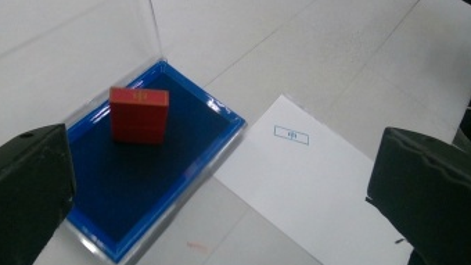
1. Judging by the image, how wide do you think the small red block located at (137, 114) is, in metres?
About 0.03 m across.
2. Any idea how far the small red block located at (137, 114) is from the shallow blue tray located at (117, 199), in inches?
roughly 2 in
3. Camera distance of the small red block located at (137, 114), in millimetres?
Approximately 172 mm.
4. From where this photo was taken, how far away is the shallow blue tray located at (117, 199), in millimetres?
Approximately 179 mm.
